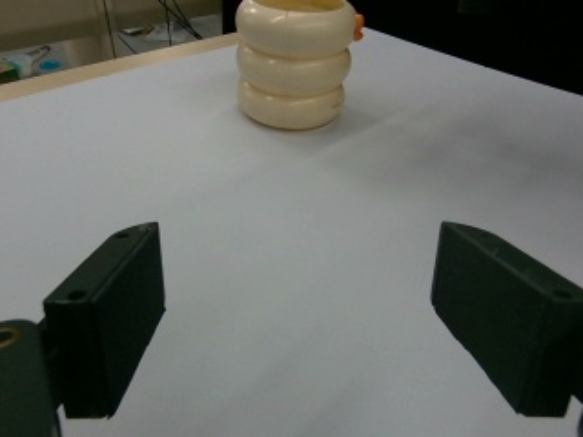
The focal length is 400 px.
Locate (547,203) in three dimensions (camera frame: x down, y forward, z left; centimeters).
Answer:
(-1.0, 26.5, -16.5)

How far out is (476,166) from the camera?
30.6 centimetres

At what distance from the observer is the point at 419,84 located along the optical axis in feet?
1.408

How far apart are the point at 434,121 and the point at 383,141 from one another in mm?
54

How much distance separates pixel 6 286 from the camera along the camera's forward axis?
0.854 feet

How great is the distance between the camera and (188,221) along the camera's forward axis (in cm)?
30.8

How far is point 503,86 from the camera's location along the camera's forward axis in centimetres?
39.6

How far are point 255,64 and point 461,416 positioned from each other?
0.303 metres

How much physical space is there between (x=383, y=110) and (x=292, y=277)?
0.227 metres

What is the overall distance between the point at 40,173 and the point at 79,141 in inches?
2.60

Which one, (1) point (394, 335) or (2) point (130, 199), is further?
(2) point (130, 199)

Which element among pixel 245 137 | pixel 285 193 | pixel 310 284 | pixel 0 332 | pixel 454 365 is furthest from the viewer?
pixel 245 137

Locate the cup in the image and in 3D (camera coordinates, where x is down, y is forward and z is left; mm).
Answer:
(296, 62), at (-134, 339, -3)

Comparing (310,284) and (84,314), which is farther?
(310,284)

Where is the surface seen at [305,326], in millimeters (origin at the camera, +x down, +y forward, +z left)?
(60, 219, -7)

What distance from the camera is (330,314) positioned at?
22.3cm

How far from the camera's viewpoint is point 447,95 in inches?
15.76

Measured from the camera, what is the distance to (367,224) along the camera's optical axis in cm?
27.4
